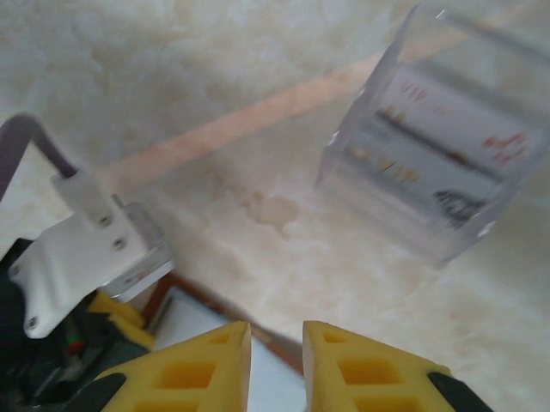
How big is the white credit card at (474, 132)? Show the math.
True size ≈ 8.6 cm
Opposite edges: (387, 90), (528, 159)
Size in pixels = √((528 - 387)² + (159 - 90)²) = 157 px
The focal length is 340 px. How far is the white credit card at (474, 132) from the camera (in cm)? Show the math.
Depth = focal length × true size / size in pixels = 340 × 8.6 / 157 = 18.6 cm
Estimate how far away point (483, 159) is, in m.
0.195
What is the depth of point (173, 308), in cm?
26.4
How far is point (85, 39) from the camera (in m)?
0.326
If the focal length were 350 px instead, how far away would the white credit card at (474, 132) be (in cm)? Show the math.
Depth = focal length × true size / size in pixels = 350 × 8.6 / 157 = 19.2 cm
